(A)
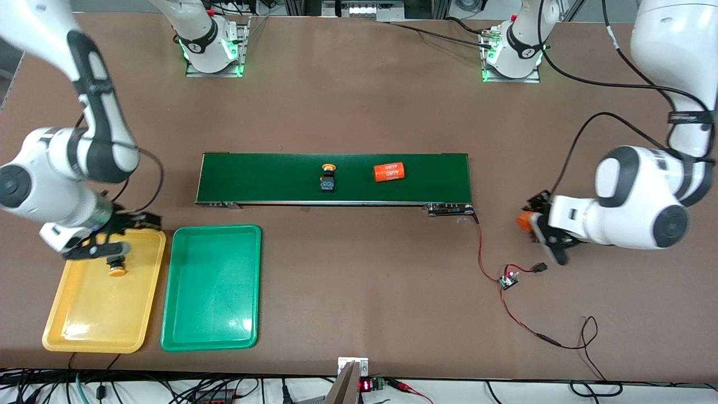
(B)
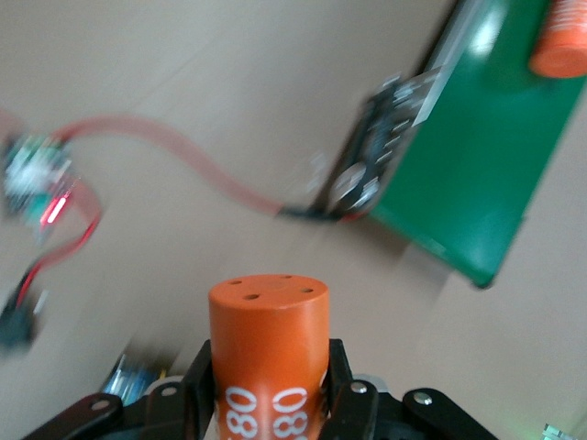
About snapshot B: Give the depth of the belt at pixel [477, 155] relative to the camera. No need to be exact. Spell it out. Thirty-one centimetres
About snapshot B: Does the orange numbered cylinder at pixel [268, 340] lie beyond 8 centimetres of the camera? Yes
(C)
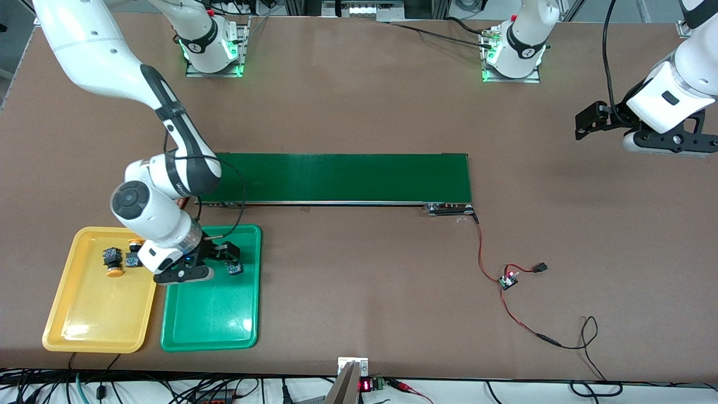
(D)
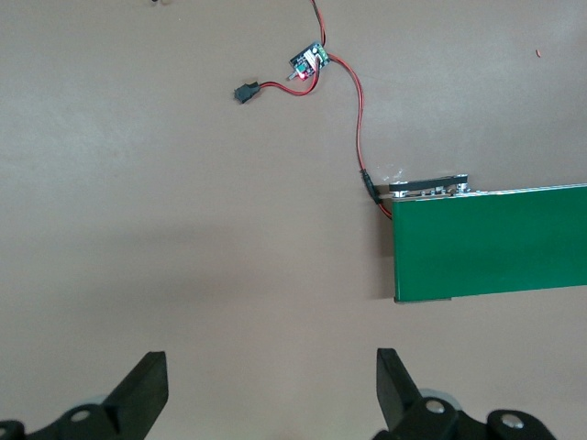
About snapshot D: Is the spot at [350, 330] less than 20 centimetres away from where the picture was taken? No
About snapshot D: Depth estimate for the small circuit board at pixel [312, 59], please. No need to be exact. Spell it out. Fifty-one centimetres
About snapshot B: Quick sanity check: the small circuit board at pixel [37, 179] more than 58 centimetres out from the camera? No
